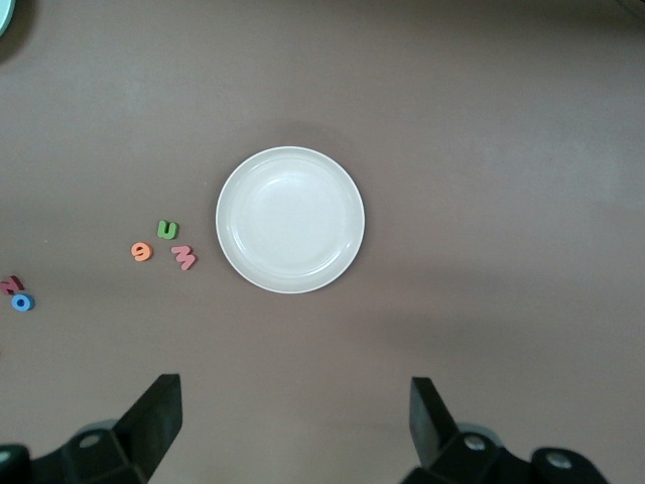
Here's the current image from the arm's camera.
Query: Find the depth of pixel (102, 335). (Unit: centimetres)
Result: 56.9 cm
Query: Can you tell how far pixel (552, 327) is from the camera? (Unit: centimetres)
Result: 58.0 cm
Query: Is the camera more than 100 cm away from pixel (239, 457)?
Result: no
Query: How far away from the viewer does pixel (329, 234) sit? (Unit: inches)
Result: 21.4 in
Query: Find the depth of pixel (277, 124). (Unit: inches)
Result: 20.5 in
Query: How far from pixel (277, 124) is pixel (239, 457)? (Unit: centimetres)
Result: 50.8 cm
